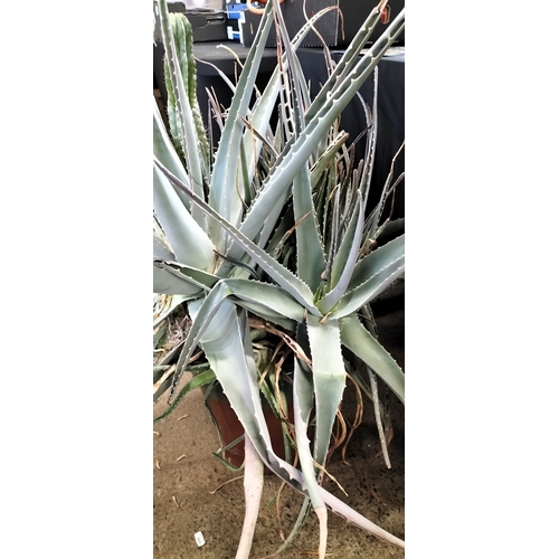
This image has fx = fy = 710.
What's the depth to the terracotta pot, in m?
Its depth is about 2.28 meters.
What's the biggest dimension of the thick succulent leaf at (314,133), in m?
around 0.66 meters
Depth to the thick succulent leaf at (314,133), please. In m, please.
Its depth is about 1.57 meters.
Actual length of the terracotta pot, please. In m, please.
I'd put the terracotta pot at 0.32 meters.
